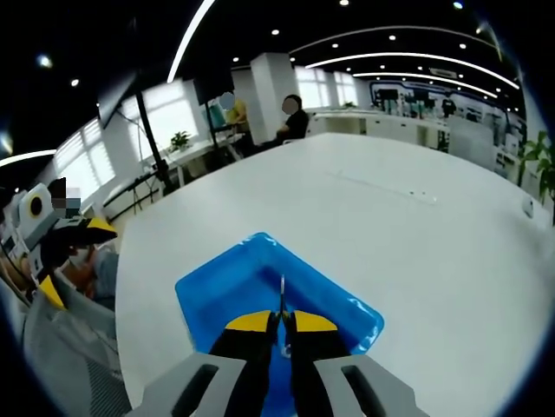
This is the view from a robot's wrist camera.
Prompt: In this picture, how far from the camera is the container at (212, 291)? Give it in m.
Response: 0.196 meters from the camera.

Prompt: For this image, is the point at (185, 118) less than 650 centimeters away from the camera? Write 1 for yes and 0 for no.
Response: 1

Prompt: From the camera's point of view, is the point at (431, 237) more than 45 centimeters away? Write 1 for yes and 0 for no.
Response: 0

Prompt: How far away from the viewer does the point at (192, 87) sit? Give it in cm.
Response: Depth: 289.0 centimeters.

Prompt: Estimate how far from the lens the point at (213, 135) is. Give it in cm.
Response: Roughly 156.2 centimeters from the viewpoint.

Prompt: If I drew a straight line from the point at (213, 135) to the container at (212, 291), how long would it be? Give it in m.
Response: roughly 1.748 meters

